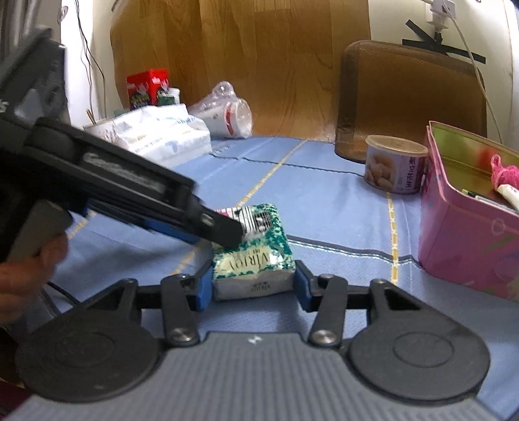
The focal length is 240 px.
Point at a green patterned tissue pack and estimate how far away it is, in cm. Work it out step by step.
Position in the image: (259, 245)
Endpoints: (213, 254), (290, 248)
Span in pixels = √((290 - 213)² + (254 - 248)²) = 77 px
Real span ≈ 4.4 cm
Distance = focal length × real span / span in pixels = 240 × 4.4 / 77 = 13.7 cm
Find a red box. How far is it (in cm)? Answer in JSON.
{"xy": [146, 86], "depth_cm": 50.0}
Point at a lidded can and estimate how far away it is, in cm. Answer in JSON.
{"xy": [393, 168], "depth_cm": 24.6}
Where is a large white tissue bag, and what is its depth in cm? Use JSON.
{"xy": [162, 136], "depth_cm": 33.8}
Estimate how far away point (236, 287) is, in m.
0.127
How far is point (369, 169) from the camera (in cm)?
28.1
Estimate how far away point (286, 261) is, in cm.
12.8
